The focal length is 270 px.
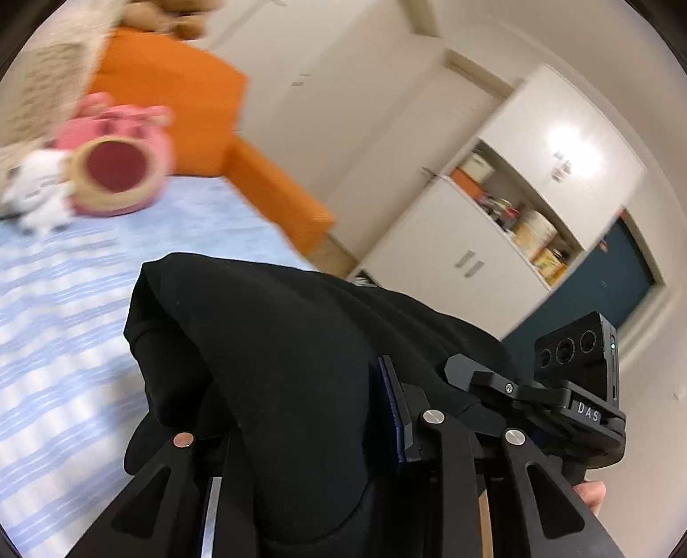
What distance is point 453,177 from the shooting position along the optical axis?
1525 mm

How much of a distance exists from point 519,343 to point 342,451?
1.970 m

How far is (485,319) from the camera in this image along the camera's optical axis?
5.274 feet

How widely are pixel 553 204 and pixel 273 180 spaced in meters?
1.602

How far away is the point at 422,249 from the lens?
1.677m

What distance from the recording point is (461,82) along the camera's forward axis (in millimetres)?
1740

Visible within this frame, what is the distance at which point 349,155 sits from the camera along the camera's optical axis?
84.78 inches

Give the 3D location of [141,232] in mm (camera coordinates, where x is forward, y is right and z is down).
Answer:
(477, -446, -110)

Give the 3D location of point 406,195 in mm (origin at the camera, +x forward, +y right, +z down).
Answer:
(2130, 513, -690)

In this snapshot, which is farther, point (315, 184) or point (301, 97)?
point (315, 184)

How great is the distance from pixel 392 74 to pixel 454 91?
56.4cm

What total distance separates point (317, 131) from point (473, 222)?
120.2cm

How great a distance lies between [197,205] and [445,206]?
1.384 meters

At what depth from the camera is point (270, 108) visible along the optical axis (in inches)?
47.54

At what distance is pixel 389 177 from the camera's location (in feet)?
7.149

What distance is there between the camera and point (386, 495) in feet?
0.235

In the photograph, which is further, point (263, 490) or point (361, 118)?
point (361, 118)

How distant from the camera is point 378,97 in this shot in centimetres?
177.3

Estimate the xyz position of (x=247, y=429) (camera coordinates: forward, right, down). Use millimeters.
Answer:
(70, -29, 45)

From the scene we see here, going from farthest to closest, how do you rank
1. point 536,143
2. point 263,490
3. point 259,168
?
point 536,143 > point 259,168 > point 263,490

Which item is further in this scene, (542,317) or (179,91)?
(542,317)

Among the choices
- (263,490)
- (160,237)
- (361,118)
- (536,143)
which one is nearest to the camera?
(263,490)

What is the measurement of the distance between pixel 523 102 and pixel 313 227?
1667 millimetres
